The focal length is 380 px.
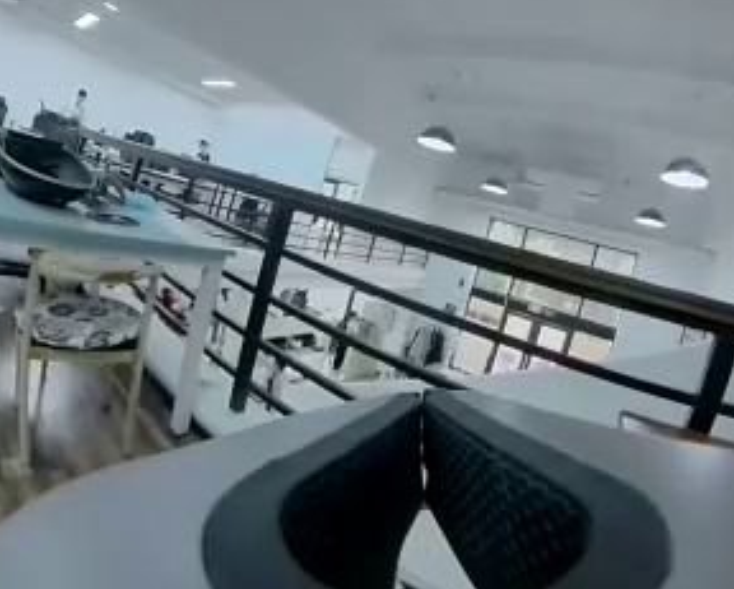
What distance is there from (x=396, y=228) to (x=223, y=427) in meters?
0.975

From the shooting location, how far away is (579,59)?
11.611 ft

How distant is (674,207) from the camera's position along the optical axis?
16.451 feet

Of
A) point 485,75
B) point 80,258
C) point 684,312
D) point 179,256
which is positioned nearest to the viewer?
point 684,312

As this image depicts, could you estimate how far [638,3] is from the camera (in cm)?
234.1

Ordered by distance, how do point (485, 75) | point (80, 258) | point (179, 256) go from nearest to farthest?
point (80, 258)
point (179, 256)
point (485, 75)

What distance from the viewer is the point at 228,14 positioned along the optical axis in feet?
10.678

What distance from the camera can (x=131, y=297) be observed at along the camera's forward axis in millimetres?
2099

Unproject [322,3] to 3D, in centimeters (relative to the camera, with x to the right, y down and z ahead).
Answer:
(-65.6, -350.4, 389.4)

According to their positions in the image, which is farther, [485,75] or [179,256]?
[485,75]

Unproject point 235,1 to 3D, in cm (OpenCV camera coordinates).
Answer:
(-147.5, -294.1, 322.1)

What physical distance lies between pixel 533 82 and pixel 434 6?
1793 mm

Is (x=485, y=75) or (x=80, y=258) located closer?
(x=80, y=258)

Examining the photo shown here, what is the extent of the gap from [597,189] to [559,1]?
3.641 m

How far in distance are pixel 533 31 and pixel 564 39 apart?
36.7 cm

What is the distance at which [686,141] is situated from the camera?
13.422ft

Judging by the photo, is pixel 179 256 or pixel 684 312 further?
pixel 179 256

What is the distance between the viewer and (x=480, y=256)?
968 millimetres

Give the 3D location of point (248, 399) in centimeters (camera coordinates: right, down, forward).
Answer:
(-49.2, 44.0, 161.6)

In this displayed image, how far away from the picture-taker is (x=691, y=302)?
0.696m

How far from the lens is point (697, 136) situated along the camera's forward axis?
3907 millimetres

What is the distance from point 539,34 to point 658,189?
3.540 m

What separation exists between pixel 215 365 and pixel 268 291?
2.010 feet
